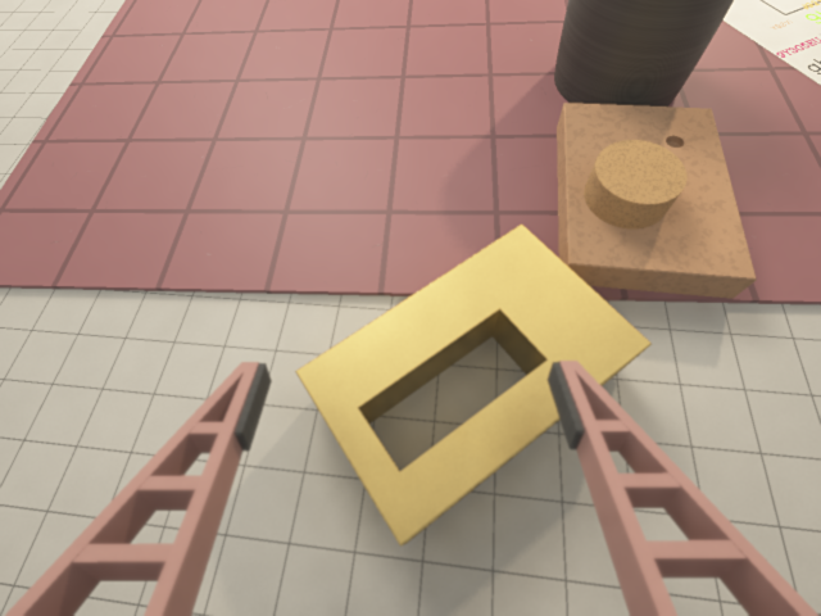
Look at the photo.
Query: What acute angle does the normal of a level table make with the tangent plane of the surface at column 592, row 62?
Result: roughly 2°
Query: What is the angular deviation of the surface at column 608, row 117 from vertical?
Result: roughly 90°
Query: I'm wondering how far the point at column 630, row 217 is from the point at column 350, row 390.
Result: roughly 0.123 meters
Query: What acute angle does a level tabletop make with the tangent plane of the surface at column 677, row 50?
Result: roughly 89°
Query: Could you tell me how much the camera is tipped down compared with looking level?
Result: roughly 62°
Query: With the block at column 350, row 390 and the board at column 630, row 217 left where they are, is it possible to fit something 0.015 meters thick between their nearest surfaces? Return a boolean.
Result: false
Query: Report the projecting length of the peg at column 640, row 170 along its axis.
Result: roughly 0.015 meters
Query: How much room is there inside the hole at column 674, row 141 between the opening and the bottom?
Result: roughly 0.003 meters
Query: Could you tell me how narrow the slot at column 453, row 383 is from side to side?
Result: roughly 0.023 meters
